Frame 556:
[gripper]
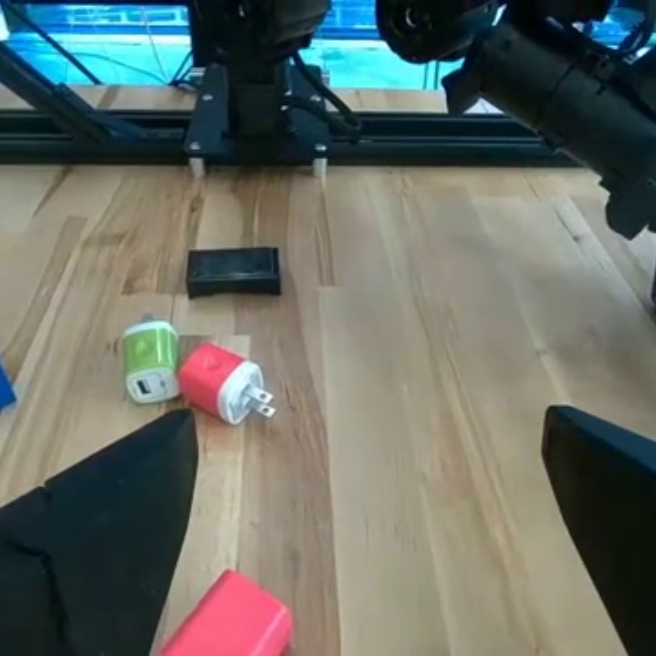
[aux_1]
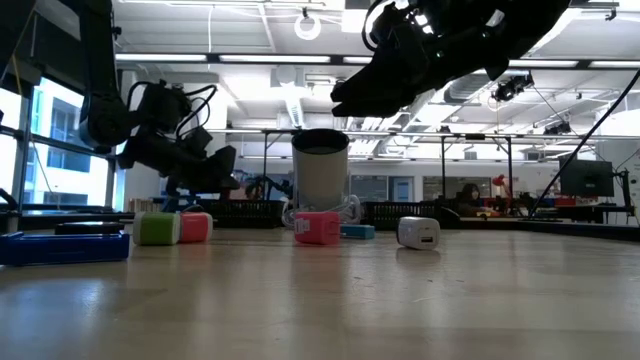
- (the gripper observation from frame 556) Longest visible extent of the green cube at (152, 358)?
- 2 inches
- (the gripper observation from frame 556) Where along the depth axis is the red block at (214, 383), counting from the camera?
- 12 inches
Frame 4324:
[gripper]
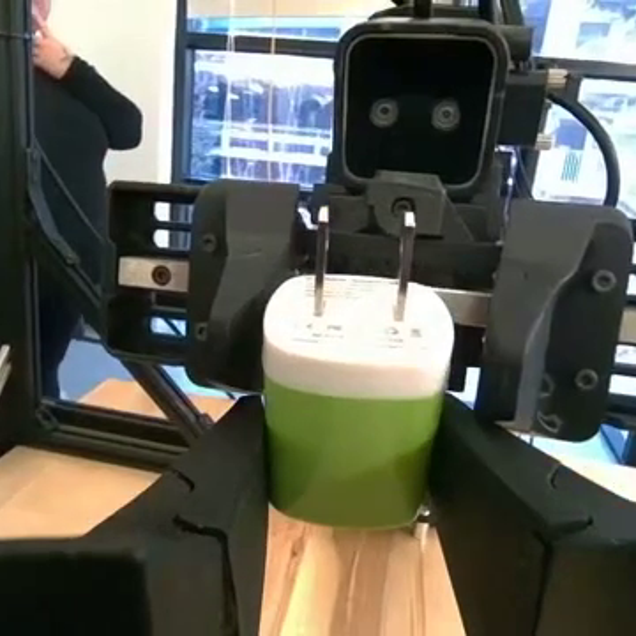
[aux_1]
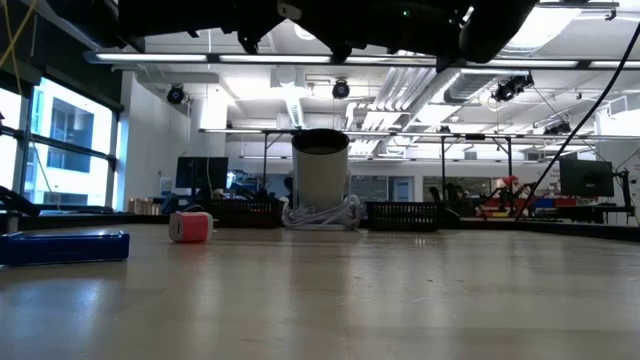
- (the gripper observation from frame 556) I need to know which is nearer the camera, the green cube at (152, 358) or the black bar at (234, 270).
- The green cube
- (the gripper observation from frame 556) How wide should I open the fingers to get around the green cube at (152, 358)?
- 1 inch
